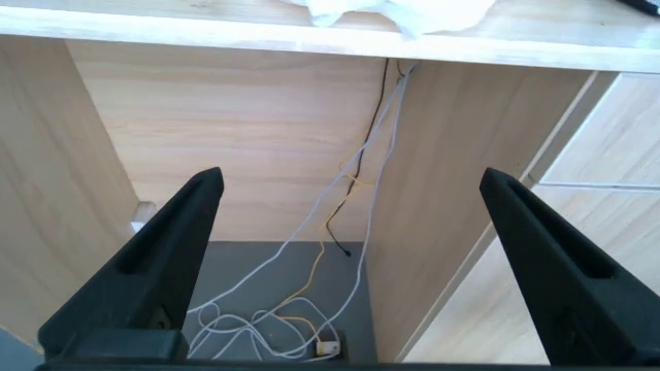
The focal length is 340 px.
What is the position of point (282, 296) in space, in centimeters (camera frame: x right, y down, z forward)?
(-16.1, 31.8, 113.8)

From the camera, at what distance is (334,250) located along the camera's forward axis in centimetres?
124.7

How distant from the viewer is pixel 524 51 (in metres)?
0.256

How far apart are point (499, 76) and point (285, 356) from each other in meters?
0.929

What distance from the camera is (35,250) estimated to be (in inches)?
26.81

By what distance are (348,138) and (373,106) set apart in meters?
0.115

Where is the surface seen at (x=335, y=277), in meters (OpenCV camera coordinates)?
(0.013, 0.269, 1.186)

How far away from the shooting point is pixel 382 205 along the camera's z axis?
1017 millimetres

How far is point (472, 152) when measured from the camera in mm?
511

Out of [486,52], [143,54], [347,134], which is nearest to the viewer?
[486,52]

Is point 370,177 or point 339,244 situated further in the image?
point 339,244

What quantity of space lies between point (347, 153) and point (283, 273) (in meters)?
0.477

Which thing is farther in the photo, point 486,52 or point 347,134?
point 347,134

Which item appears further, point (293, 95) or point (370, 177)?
point (370, 177)

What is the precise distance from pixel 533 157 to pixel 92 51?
2.846 feet

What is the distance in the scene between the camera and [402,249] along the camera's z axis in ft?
2.721

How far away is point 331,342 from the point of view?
41.76 inches

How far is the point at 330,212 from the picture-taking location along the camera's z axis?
1.162 meters

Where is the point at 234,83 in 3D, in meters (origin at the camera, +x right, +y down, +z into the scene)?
(-0.228, -0.267, 0.819)

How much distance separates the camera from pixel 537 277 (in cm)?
10.3

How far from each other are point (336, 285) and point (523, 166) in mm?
866

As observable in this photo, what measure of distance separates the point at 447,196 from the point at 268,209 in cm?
67.6

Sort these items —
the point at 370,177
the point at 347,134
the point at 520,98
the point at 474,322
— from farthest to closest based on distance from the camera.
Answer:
the point at 370,177 → the point at 347,134 → the point at 474,322 → the point at 520,98
